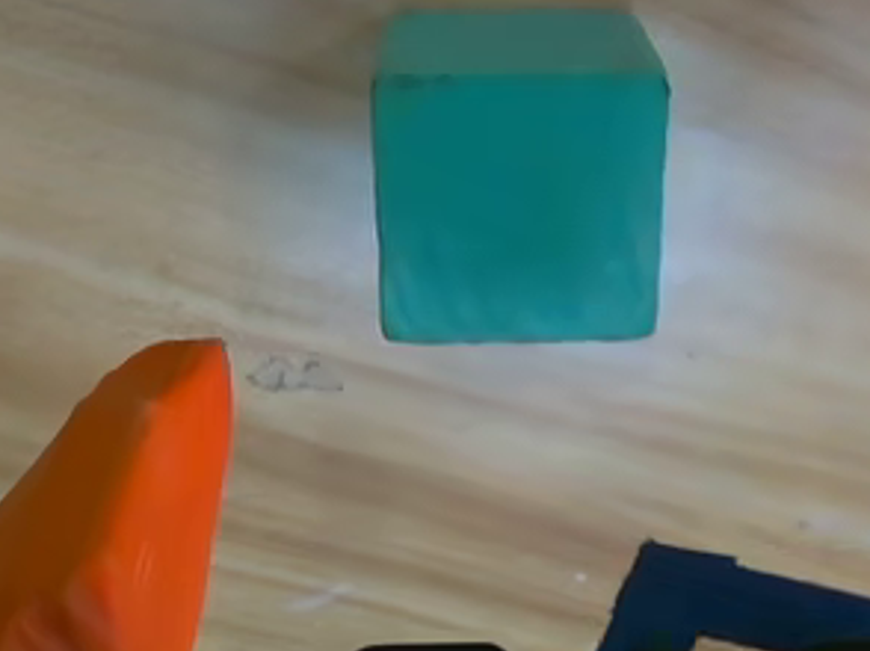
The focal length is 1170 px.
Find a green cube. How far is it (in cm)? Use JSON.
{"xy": [522, 122], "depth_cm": 15.7}
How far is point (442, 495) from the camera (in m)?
0.231
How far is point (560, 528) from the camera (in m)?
0.236
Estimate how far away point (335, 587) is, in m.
0.241
